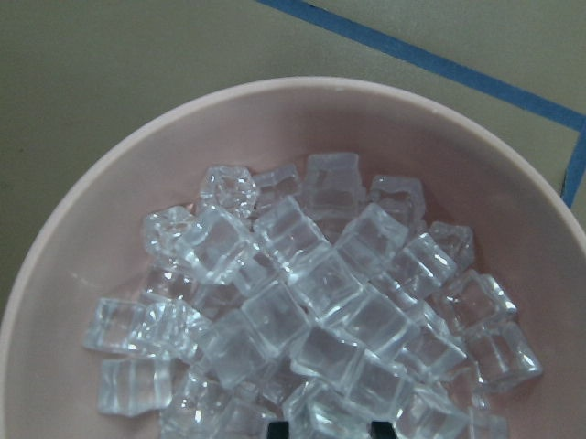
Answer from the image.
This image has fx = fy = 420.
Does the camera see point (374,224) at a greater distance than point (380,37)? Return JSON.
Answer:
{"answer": false}
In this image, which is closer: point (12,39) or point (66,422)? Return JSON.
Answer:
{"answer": "point (66,422)"}
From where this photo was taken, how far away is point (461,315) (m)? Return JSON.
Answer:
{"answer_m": 0.178}
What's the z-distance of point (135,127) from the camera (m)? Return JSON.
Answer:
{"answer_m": 0.235}
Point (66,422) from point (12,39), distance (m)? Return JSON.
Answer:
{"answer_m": 0.208}
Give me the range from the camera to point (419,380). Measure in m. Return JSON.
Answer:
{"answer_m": 0.176}
